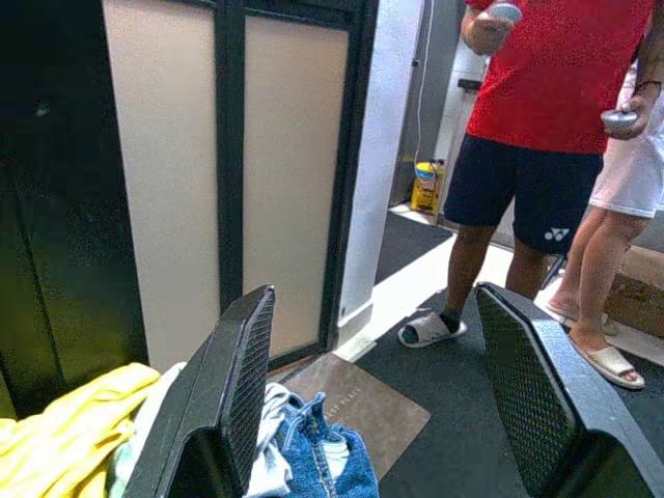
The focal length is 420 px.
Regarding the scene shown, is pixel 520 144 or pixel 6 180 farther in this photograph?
pixel 520 144

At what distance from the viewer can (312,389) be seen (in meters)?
1.161

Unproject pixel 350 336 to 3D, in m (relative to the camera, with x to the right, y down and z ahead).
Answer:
(0.061, 0.297, 1.376)

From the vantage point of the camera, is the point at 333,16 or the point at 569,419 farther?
the point at 333,16

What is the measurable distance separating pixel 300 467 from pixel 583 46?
1028 mm

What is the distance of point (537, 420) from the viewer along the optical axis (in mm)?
77

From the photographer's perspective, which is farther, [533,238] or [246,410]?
[533,238]

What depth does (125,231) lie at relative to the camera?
42.0cm

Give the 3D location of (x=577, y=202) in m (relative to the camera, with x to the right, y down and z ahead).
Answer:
(0.626, -0.111, 1.058)

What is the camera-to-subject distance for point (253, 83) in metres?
0.820

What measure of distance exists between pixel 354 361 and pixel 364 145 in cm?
64.6

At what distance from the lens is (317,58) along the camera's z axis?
0.905 metres

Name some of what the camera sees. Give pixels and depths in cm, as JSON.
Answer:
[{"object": "frosted door panels", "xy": [280, 156], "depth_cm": 92.8}]

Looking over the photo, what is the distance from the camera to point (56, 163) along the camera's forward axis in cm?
35.1

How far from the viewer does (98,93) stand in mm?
360

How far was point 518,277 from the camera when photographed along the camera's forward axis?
123.1 centimetres

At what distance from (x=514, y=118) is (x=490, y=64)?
158 millimetres

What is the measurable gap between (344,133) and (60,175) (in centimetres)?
75.9
